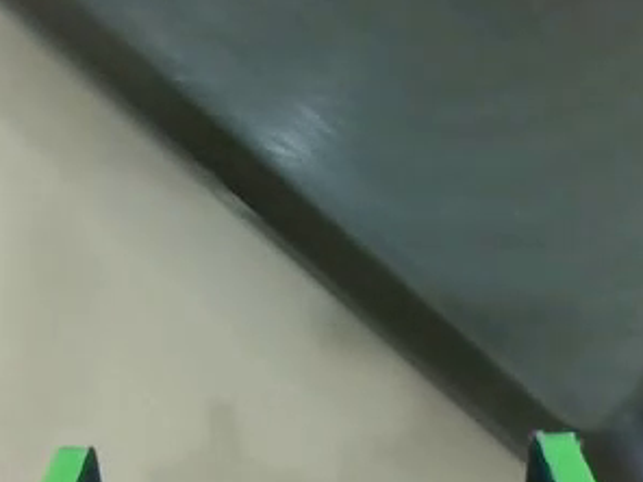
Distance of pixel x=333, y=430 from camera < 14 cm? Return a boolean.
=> False
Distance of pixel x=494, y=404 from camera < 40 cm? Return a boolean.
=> True
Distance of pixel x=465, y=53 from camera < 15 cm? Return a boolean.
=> False
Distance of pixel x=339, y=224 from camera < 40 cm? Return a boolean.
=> True
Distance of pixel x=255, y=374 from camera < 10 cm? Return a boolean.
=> False
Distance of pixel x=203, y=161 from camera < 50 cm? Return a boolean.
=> True
